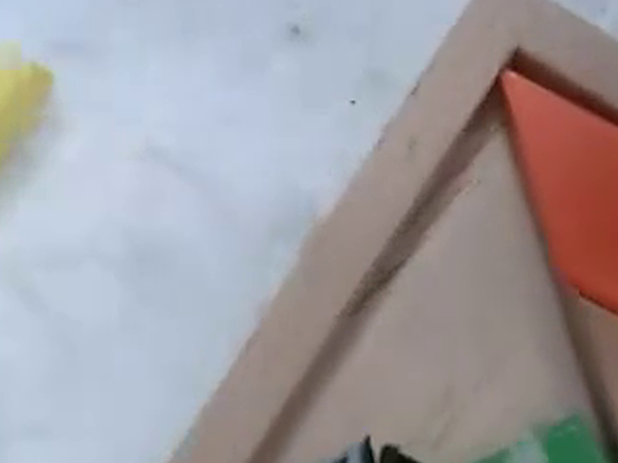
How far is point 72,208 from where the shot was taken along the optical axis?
0.486 feet

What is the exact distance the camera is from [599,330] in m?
0.123

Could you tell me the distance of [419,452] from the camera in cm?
12.9

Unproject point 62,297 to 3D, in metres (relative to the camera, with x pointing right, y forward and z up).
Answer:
(-0.039, 0.145, -0.011)

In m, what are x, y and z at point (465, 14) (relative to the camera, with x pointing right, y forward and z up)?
(0.024, 0.137, 0.033)

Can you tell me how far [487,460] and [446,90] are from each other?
0.057 m

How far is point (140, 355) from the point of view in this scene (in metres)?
0.141

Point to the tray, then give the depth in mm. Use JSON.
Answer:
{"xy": [343, 270], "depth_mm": 133}

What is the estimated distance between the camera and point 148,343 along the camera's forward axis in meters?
0.141

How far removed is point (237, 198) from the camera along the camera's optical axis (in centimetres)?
14.4

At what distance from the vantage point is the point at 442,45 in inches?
5.37

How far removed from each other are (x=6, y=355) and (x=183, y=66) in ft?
0.177

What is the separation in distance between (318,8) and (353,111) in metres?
0.018

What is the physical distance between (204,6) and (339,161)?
35 mm

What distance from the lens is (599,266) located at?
4.89 inches
